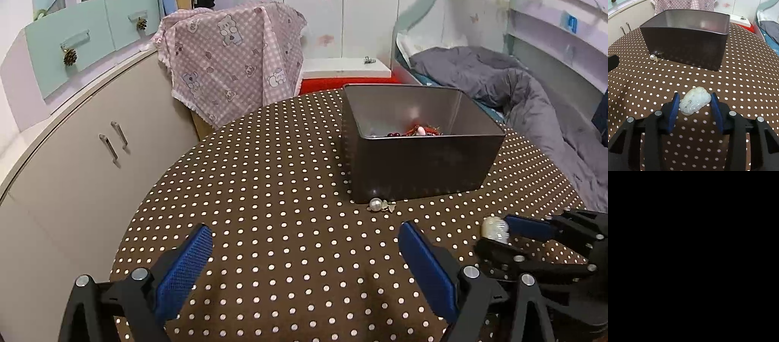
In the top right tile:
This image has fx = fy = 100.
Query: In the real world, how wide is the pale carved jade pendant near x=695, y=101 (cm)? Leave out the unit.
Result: 2.7
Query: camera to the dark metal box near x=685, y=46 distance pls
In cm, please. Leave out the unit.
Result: 13.4
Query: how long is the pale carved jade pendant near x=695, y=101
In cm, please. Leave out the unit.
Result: 4.1
